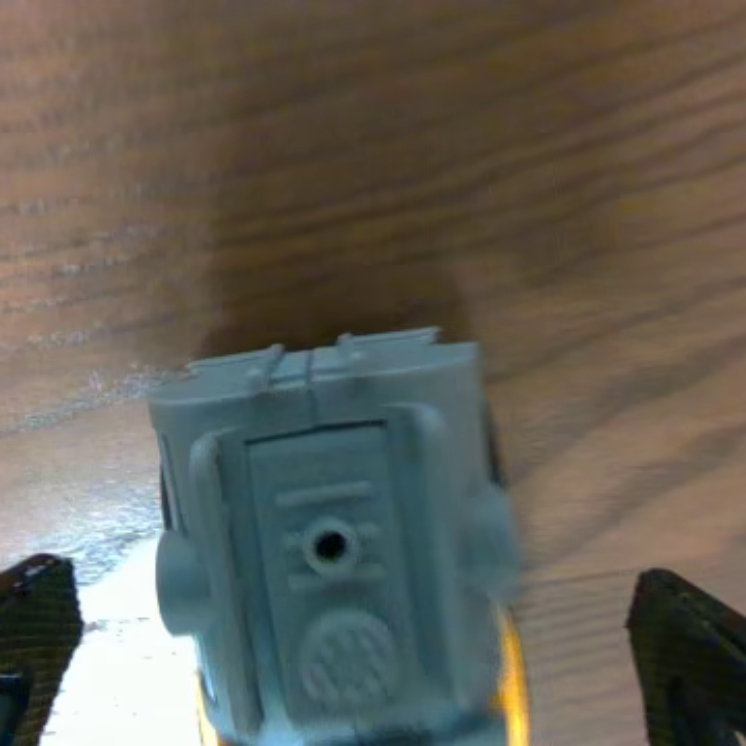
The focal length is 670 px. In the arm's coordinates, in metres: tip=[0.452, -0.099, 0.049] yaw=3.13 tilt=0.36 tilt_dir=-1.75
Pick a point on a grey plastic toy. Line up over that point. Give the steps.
Grey plastic toy: pixel (338, 558)
Going straight down, the gripper lands at: (346, 617)
Error right in the image ≈ -0.002 m
Error up in the image ≈ 0.013 m
Image right, in the arm's axes = (cos(yaw), sin(yaw)) = (cos(3.13), sin(3.13)) = (-1.000, 0.012)
Image up, in the arm's axes = (-sin(yaw), cos(yaw)) = (-0.012, -1.000)
Move = error right × image right + error up × image up = -0.002 × (-1.000, 0.012) + 0.013 × (-0.012, -1.000) = (0.002, -0.013) m
Goal = tip + move = (0.452, -0.099) + (0.002, -0.013) = (0.454, -0.112) m
Length of the move = √(0.002² + (-0.013)²) = 0.013 m
Lined up already (within 0.02 m)? 0.013 < 0.02, so yes
